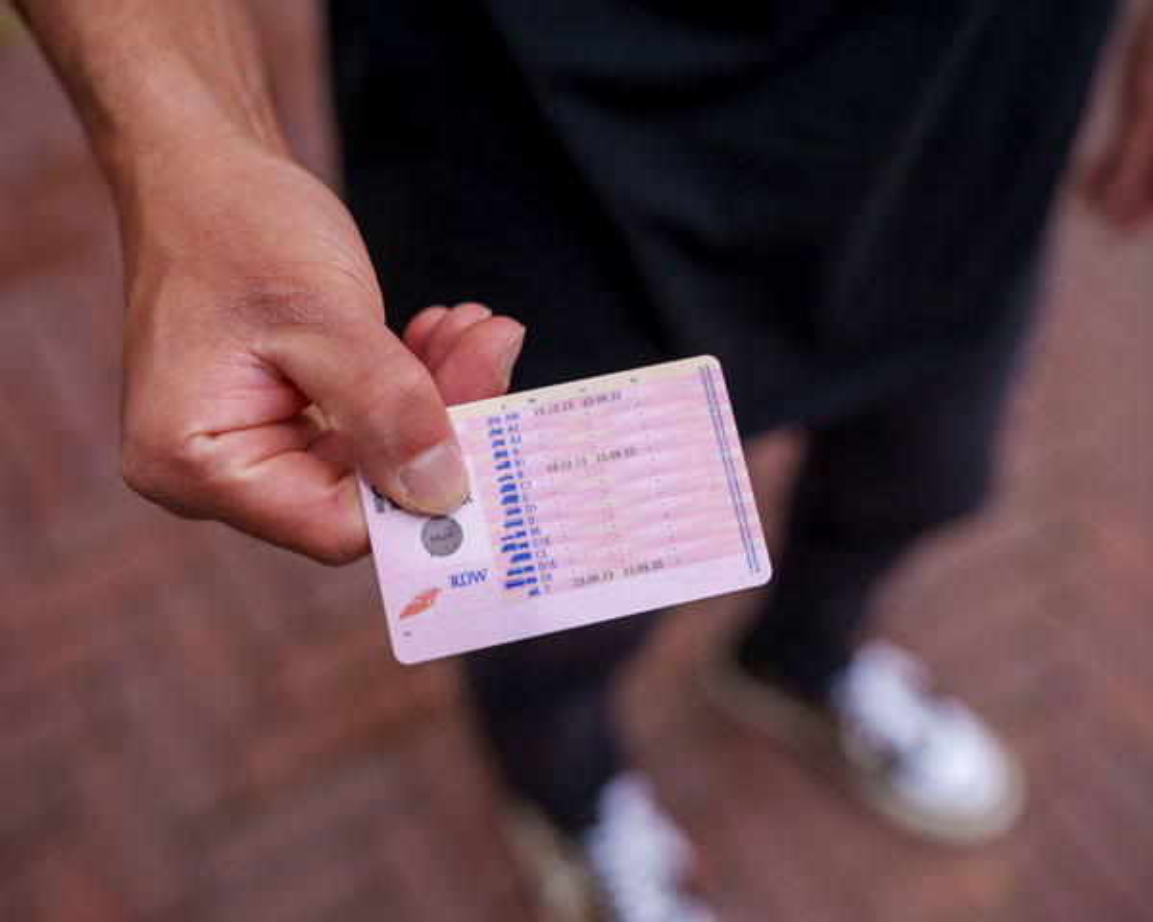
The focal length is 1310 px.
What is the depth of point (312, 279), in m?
0.441
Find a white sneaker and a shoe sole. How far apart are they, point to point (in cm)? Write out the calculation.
White sneaker: at (888, 742), depth ≈ 90.2 cm
Shoe sole: at (833, 759), depth ≈ 91.8 cm
Offset in the image plane ≈ 3.8 cm
Depth offset = 91.8 - 90.2 = 1.6 cm
Straight-line distance = sqrt(offset in the image plane^2 + depth offset^2) = sqrt(3.8^2 + 1.6^2) = 4.1 cm
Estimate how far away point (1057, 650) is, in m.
0.964
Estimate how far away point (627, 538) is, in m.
0.464
